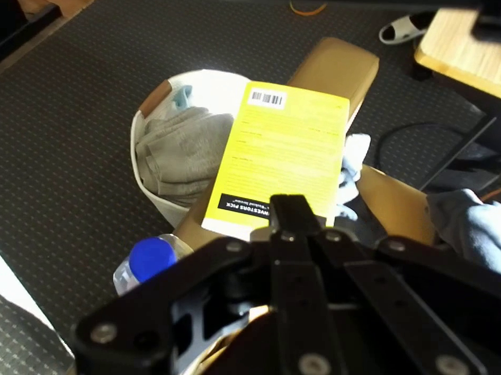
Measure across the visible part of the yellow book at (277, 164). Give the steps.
Real span ~ 13.5 cm
Endpoints: (223, 154), (337, 176)
Span in pixels = sqrt((337 - 223)**2 + (176 - 154)**2) = 116 px
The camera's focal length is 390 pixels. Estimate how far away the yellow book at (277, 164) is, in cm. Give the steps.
Distance = focal length * real span / span in pixels = 390 * 13.5 / 116 = 45.4 cm
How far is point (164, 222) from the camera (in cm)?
119.4
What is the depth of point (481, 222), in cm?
56.5
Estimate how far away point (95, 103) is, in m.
1.41
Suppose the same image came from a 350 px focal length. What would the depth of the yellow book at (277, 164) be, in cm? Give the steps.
Distance = focal length * real span / span in pixels = 350 * 13.5 / 116 = 40.7 cm
